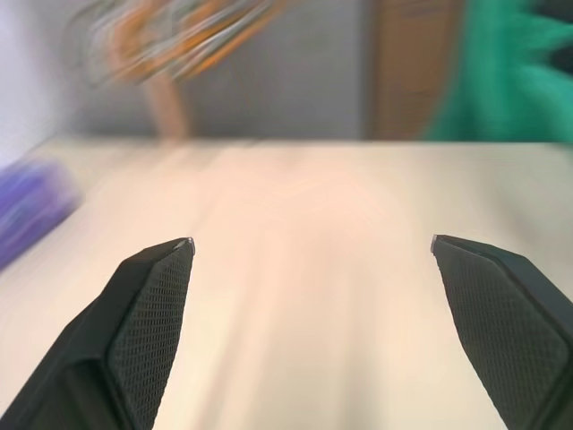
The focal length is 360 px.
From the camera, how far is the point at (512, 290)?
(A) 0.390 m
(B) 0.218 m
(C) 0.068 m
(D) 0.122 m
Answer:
C
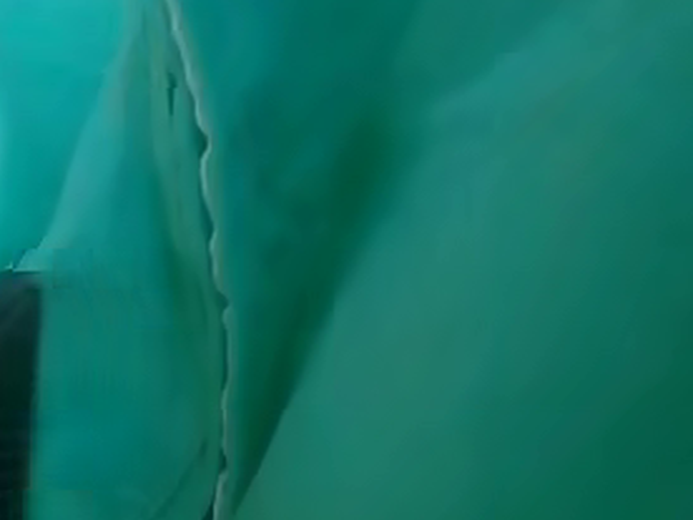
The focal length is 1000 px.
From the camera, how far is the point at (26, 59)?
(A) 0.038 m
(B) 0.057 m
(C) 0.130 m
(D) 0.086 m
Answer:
C
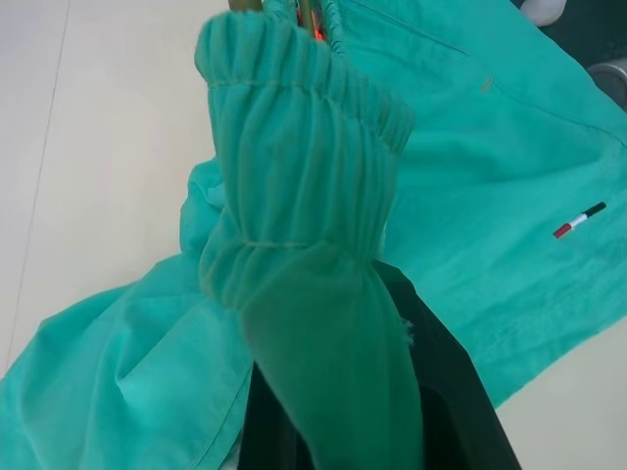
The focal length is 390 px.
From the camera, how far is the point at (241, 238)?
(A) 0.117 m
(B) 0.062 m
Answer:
B
